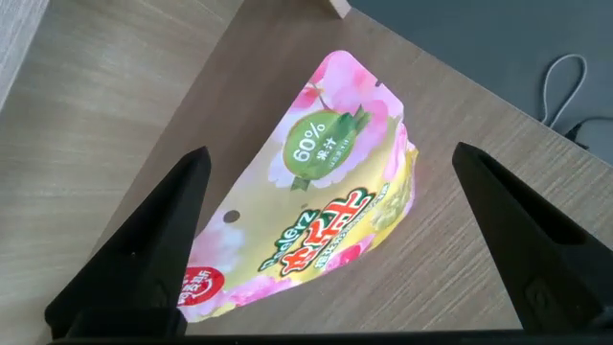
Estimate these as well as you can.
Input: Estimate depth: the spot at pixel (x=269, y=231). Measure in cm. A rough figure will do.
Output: 18 cm
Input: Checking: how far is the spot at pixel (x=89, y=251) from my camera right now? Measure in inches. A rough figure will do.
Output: 17 in
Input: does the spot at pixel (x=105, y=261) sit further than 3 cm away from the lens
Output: yes
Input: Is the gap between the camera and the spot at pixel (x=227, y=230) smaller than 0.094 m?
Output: no
